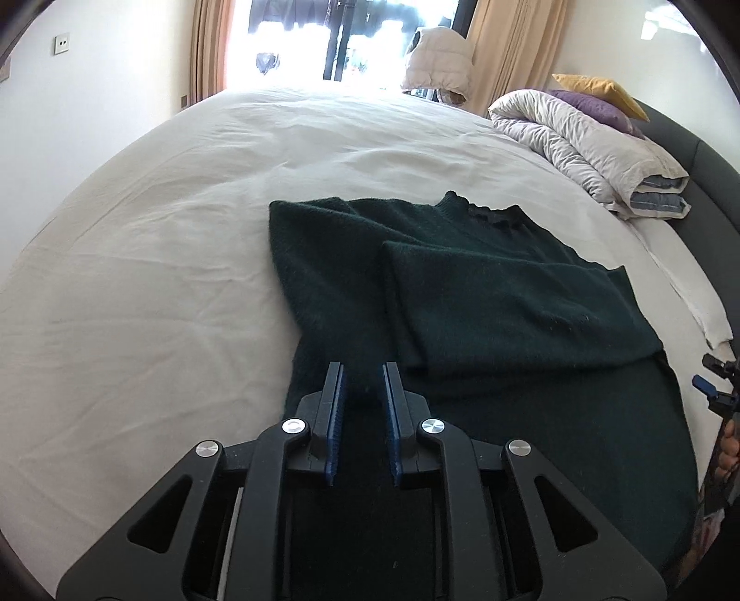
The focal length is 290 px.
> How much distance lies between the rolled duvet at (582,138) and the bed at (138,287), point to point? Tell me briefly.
124.9 centimetres
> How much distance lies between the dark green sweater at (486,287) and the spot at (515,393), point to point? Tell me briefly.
8.3 centimetres
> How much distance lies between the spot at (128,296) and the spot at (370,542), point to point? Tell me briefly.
20.5 centimetres
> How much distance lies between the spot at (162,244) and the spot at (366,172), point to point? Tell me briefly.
26.0 centimetres
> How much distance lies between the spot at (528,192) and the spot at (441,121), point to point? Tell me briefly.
49.1 centimetres
